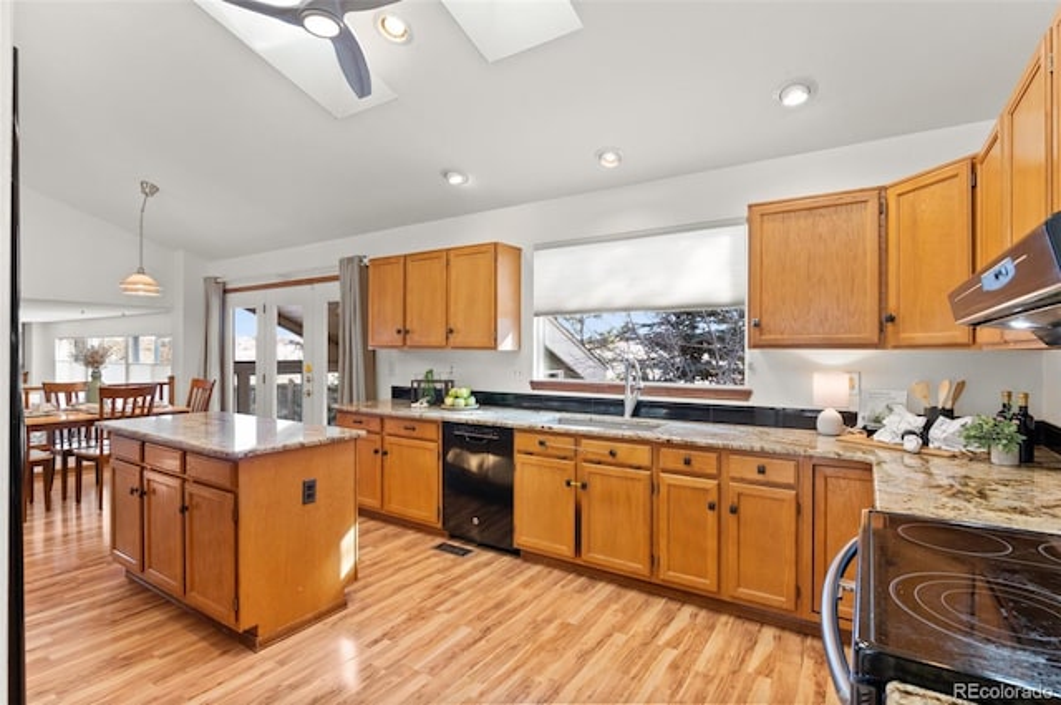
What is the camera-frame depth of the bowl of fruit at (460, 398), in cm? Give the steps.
Edge pixels: (442, 406), (479, 406)
Physical size across the view ≈ 29.2 cm
Apparent size = 479 − 442 = 37 px
Focal length ≈ 510 px
Distance from the camera = focal length × physical size ÷ apparent size = 510 × 29.2 ÷ 37 = 402.5 cm
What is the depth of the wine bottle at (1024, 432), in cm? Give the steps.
Edge pixels: (1020, 392), (1029, 463)
Physical size across the view ≈ 29.4 cm
Apparent size = √((1029 − 1020)² + (463 − 392)²) = 72 px
Distance from the camera = focal length × physical size ÷ apparent size = 510 × 29.4 ÷ 72 = 208.2 cm
